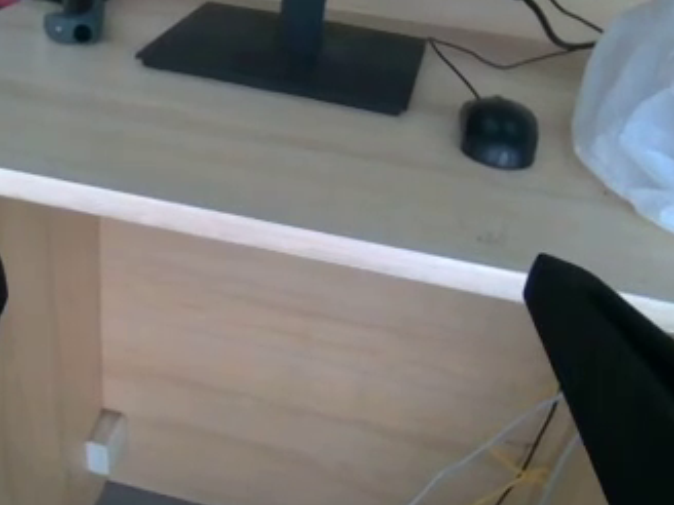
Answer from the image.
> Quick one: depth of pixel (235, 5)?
That's 72.3cm.
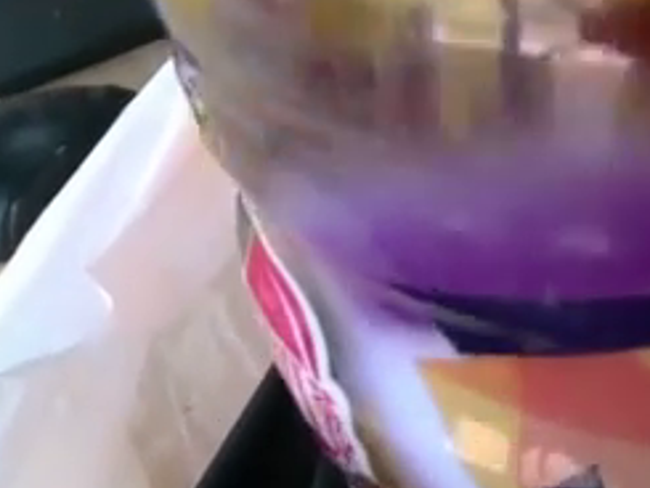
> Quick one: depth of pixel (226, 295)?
That's 20.7cm.
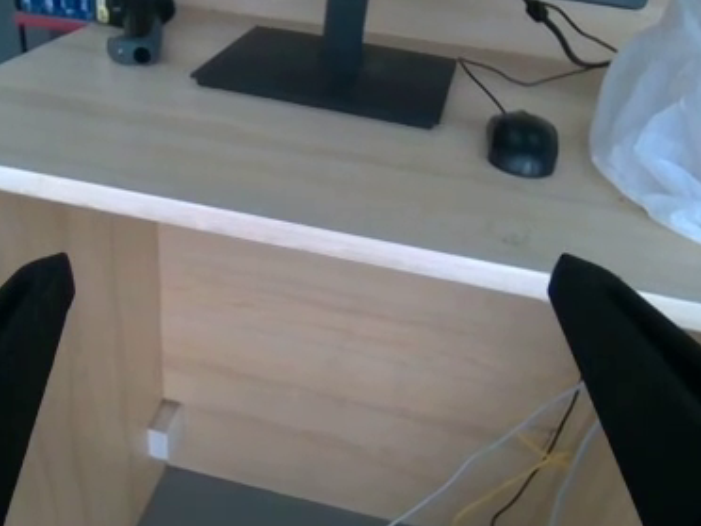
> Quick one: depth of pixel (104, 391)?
That's 86.2cm.
